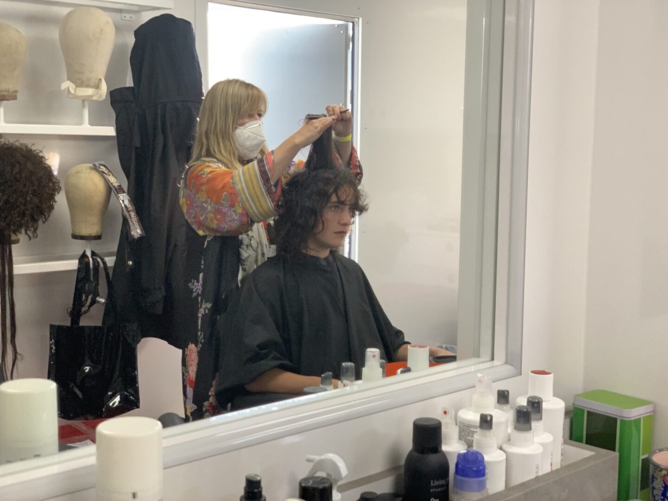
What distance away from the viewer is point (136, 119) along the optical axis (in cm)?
167

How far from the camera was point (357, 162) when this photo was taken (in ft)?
4.98

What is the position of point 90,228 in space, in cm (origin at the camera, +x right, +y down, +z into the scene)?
(-57, -5, 160)

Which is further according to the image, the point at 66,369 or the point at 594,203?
the point at 66,369

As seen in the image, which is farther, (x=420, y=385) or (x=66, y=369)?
(x=66, y=369)

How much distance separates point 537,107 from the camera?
1085mm

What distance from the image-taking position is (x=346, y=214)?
4.66 feet

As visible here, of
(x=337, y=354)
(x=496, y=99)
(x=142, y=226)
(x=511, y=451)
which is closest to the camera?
(x=511, y=451)

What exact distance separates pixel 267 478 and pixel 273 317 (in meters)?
0.49

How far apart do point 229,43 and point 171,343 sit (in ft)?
2.41

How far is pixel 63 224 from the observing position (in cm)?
158

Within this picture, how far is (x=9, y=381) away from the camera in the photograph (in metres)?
0.70

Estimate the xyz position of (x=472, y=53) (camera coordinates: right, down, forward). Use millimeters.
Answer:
(226, -322, 1111)

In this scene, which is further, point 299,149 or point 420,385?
point 299,149

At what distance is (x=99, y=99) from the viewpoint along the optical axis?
1.61m

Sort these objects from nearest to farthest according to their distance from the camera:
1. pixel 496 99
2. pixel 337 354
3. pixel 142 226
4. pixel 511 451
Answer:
pixel 511 451
pixel 496 99
pixel 337 354
pixel 142 226

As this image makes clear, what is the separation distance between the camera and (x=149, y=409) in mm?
1262

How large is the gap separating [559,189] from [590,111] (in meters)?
0.16

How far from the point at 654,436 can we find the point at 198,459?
0.78 m

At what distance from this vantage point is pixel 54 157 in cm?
157

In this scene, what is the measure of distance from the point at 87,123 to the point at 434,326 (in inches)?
36.6

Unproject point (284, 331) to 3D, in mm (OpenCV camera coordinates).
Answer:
(-91, 150, 1251)

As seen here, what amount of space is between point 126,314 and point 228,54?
27.1 inches
